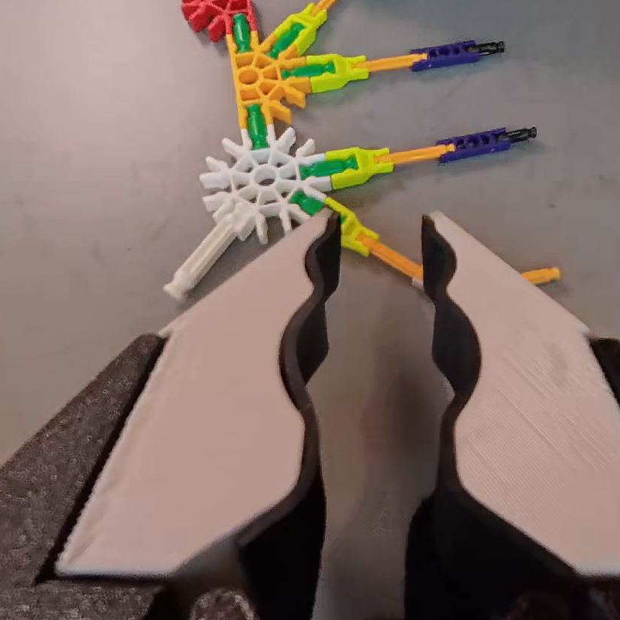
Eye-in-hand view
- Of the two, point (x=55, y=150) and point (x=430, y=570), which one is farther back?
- Point (x=55, y=150) lies farther out.
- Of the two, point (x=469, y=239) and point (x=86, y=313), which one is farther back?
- Point (x=86, y=313) lies farther out.
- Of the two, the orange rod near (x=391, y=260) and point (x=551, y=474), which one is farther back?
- The orange rod near (x=391, y=260) lies farther out.
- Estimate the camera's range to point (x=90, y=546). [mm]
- 71 millimetres.
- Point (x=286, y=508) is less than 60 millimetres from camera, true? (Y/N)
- N
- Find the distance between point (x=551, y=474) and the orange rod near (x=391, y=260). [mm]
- Somewhere around 105 millimetres.
